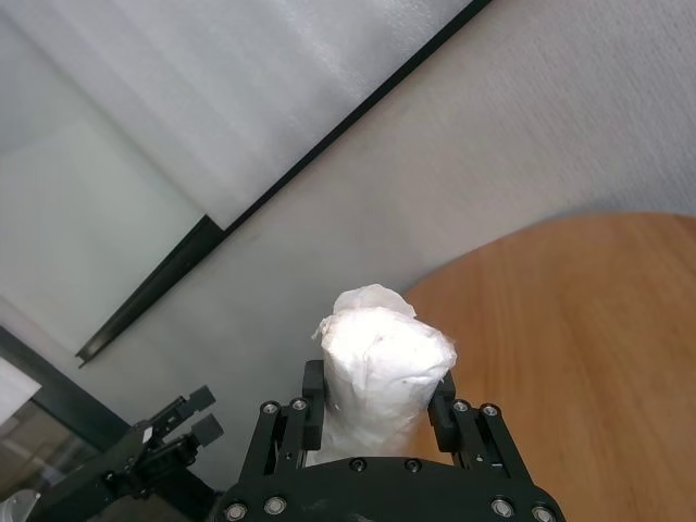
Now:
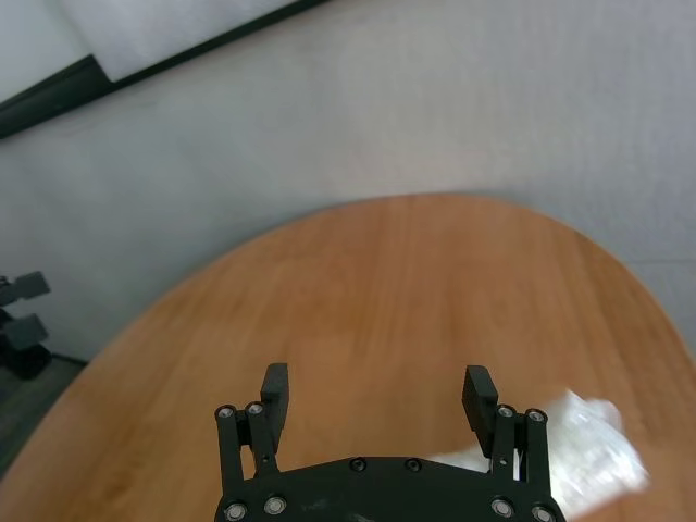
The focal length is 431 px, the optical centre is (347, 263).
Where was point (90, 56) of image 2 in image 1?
[205, 216]
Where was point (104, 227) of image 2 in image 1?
[239, 356]
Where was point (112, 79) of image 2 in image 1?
[223, 228]
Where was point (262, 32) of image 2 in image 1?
[328, 149]
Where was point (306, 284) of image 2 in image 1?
hidden
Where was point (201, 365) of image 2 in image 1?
hidden
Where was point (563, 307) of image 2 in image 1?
[688, 287]
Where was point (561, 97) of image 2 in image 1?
[607, 102]
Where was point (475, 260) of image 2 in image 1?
[580, 275]
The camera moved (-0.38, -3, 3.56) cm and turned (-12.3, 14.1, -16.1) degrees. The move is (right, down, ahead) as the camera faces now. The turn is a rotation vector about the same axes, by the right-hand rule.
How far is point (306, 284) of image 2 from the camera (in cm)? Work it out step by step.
Match in image 1: hidden, so can't triangulate
Estimated depth ≈ 48.4 cm
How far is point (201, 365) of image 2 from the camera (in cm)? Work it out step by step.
Match in image 1: hidden, so can't triangulate
Estimated depth ≈ 43.8 cm
